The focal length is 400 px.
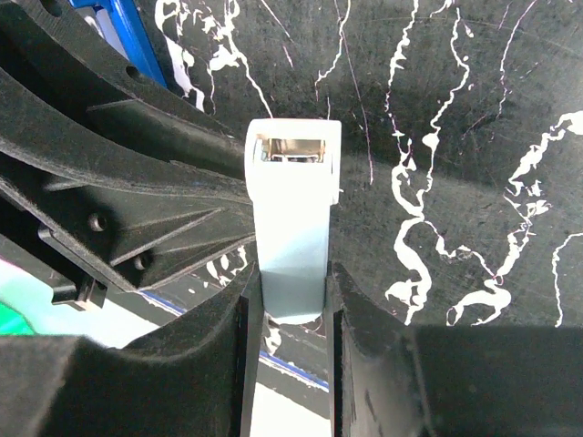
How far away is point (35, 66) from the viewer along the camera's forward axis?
0.450 feet

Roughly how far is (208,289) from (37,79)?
0.234 metres

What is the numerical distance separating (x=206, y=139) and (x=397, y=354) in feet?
0.443

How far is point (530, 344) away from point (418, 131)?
0.499ft

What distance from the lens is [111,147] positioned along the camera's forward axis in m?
0.130

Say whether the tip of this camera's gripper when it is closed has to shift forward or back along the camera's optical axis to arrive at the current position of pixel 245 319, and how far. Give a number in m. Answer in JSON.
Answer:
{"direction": "back", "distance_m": 0.049}

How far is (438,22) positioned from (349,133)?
6.2 cm

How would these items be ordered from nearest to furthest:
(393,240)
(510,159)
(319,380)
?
(510,159) → (393,240) → (319,380)

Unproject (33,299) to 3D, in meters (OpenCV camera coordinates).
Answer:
(-0.381, 0.119, 0.601)

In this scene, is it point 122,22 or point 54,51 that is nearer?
point 54,51

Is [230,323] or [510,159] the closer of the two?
[230,323]

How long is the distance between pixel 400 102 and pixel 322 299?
3.63 inches

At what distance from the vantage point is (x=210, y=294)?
13.72 inches

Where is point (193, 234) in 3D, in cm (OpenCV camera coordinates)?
(-4.0, 0.7, 16.6)

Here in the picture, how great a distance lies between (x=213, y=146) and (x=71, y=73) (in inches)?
2.09

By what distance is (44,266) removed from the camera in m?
0.146

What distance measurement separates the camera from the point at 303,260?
12.8cm

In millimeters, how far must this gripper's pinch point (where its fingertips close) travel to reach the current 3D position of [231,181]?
40

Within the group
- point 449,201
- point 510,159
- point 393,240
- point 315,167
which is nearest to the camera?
point 315,167

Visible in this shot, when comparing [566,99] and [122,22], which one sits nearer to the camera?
[566,99]

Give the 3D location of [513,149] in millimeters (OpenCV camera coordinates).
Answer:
(90, -28, 155)

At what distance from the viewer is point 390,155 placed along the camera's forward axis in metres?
0.185

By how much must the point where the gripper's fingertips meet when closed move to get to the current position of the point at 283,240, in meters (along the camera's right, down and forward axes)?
(-0.003, -0.012, -0.025)

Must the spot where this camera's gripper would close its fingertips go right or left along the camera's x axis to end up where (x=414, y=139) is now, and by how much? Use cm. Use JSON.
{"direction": "right", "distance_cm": 5.4}

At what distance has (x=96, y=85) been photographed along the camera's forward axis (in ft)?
0.465

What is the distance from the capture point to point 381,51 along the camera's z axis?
0.161 meters

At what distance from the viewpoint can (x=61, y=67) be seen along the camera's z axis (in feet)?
0.450
